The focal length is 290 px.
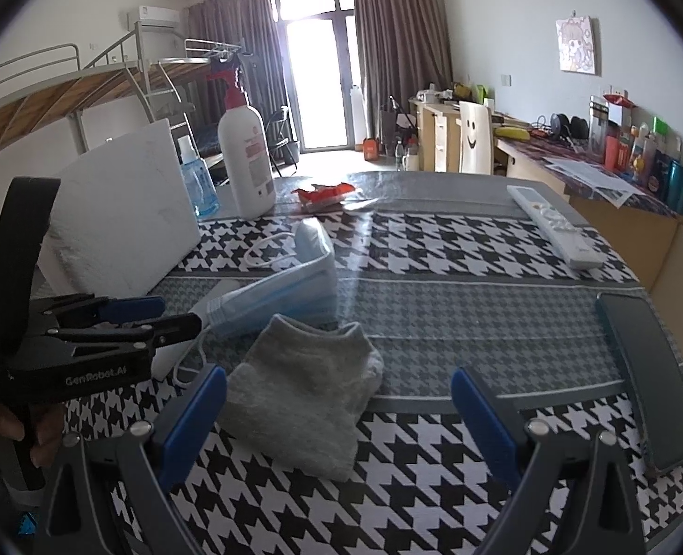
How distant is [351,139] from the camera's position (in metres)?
3.58

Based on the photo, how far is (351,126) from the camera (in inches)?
137.27

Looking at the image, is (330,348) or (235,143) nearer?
(330,348)

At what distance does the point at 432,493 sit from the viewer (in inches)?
4.05

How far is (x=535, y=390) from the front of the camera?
0.14m

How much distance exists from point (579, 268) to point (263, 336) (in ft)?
0.95

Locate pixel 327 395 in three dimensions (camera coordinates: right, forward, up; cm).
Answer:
(-0.7, 14.2, -6.2)

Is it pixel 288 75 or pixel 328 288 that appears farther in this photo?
pixel 288 75

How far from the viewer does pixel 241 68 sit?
8.395 ft

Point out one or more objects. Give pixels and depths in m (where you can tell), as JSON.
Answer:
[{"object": "houndstooth tablecloth", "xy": [431, 473], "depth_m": 0.111}, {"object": "blue liquid bottle", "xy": [197, 184], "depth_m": 0.376}, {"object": "white remote", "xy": [555, 230], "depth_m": 0.243}, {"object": "grey sock", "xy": [308, 392], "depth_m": 0.141}, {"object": "dark phone", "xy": [646, 375]}]

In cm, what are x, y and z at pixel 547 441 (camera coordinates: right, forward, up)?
(5.7, 5.4, -4.4)

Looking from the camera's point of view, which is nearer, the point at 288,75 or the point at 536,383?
the point at 536,383

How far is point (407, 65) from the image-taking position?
2.75m

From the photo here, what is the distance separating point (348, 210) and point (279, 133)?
117.00 inches

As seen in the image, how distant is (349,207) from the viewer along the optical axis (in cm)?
34.8

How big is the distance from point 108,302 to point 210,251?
153 mm

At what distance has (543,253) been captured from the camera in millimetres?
244

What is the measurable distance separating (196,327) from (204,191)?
286mm
